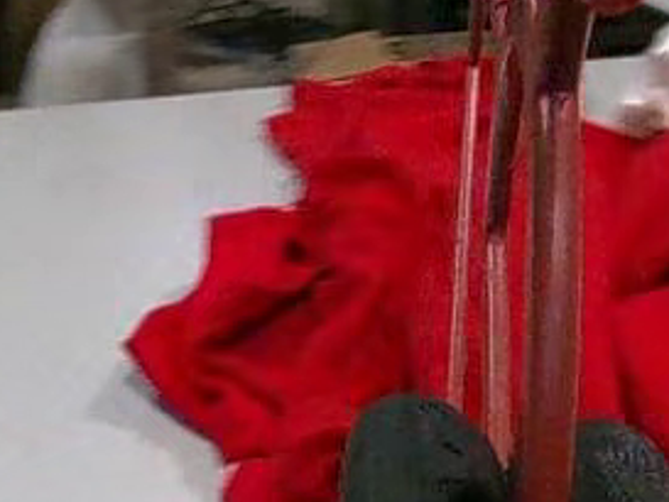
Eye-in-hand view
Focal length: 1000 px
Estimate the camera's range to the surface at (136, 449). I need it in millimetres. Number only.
347

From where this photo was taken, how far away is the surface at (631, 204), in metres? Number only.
0.361

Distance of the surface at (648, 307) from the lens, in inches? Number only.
11.4

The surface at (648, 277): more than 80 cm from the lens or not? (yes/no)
no

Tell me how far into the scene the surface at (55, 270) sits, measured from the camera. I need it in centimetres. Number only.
50.6

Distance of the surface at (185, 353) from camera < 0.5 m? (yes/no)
yes

